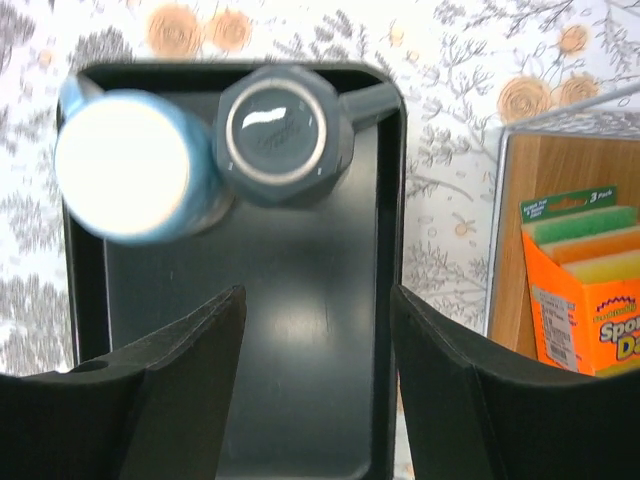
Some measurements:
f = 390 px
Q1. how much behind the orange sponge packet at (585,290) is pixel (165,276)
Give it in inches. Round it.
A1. 3 in

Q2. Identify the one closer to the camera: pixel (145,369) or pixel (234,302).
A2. Pixel (145,369)

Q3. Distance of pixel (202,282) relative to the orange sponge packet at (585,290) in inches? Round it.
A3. 10 in

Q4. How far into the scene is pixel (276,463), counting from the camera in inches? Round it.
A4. 13 in

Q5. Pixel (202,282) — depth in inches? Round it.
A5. 12 in

